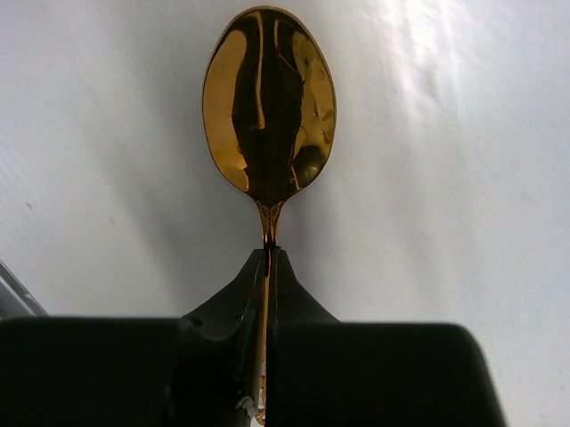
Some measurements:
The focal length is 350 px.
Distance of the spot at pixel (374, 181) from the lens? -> Looks like 13.4 cm.
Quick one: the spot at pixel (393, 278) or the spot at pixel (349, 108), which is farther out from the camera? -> The spot at pixel (393, 278) is the more distant one.
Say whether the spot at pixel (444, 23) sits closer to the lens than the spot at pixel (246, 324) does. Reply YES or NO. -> NO
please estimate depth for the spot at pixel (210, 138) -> Depth: 11.6 cm.
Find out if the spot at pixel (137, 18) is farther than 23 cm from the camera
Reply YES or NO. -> NO
